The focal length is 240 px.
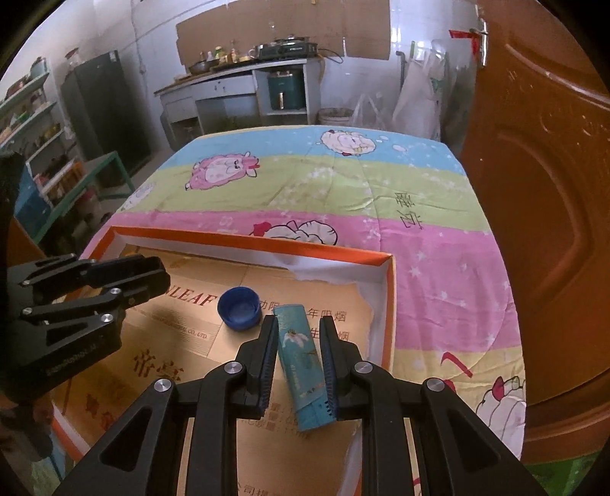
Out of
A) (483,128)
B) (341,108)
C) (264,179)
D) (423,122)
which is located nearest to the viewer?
(264,179)

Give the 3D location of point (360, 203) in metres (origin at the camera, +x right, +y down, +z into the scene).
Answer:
(0.063, -0.061, 0.238)

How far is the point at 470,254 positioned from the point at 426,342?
0.107 meters

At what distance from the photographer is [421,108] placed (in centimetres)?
87.0

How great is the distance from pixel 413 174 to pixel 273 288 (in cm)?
23.7

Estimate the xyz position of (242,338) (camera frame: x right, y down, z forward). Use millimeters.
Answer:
(-40, 53, 151)

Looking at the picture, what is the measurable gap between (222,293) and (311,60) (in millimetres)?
1499

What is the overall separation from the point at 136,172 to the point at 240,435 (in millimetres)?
2745

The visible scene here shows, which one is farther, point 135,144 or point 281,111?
point 135,144

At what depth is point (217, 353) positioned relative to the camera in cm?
14.4

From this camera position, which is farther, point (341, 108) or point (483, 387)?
point (341, 108)

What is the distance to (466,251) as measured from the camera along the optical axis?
0.611 feet

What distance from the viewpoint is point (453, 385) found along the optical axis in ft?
0.388

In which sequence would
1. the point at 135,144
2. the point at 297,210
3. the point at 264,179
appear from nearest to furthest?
the point at 297,210 < the point at 264,179 < the point at 135,144

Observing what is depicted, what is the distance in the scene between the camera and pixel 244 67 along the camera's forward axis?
1.032 metres

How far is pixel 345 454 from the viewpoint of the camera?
9.8cm

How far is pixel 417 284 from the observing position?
17.1 cm

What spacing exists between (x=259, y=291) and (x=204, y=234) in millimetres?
66

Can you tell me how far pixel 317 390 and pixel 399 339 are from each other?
6.9 centimetres

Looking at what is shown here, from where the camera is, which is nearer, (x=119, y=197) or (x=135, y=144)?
(x=119, y=197)

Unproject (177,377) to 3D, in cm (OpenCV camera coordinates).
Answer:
(-8.5, 8.0, 13.2)

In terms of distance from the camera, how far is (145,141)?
2017 millimetres

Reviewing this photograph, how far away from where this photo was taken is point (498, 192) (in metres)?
0.452
